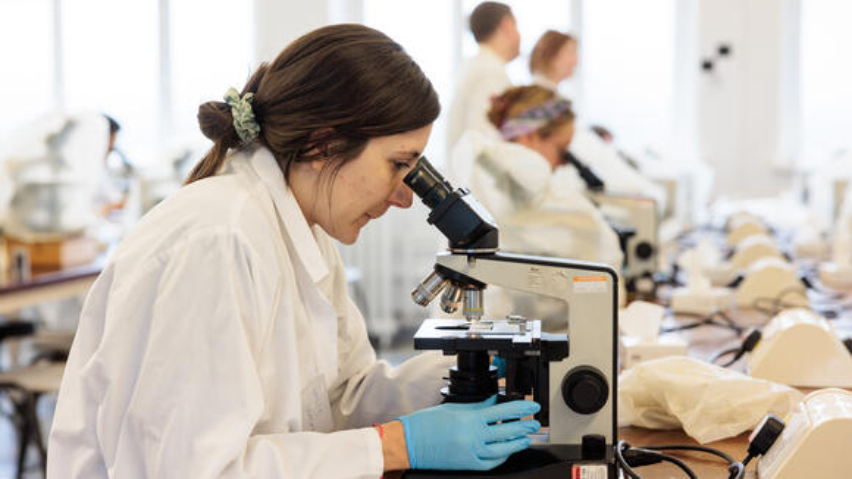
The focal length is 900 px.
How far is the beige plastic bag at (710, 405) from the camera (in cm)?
126.6
